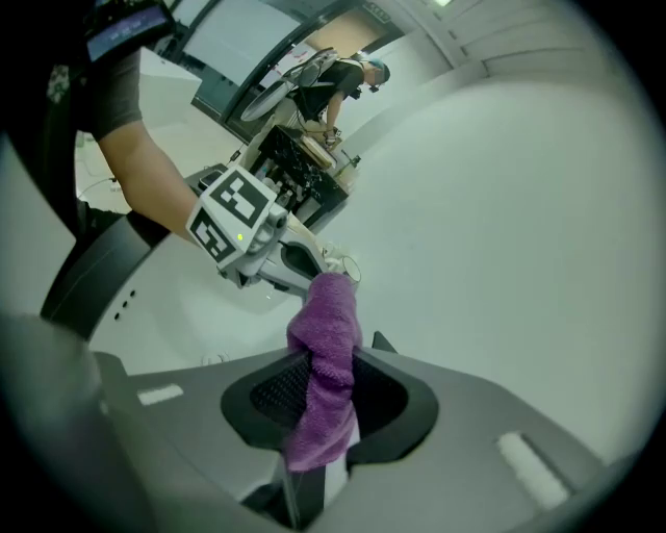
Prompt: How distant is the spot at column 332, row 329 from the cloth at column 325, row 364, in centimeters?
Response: 2.3 cm

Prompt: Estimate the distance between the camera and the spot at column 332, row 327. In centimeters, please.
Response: The camera is 10.0 cm from the spot at column 332, row 327.

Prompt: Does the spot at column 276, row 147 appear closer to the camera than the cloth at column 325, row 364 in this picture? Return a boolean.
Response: False

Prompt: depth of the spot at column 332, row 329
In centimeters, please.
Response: The depth is 9.9 cm.

